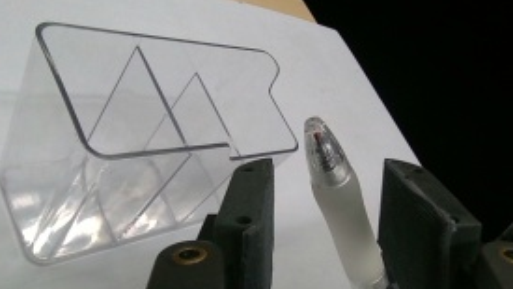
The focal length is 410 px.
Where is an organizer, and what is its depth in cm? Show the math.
Location: (148, 110)
Endpoints: (2, 156), (272, 81)
Span in the image = √((272 - 2)² + (156 - 81)²) = 280 px
Physical span ≈ 14.8 cm
Depth = focal length × physical span / span in the image = 410 × 14.8 / 280 = 21.7 cm
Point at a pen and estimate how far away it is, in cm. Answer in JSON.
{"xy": [334, 178], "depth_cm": 9.3}
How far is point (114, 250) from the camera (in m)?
0.231
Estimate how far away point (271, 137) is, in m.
0.247
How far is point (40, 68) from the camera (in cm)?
14.8
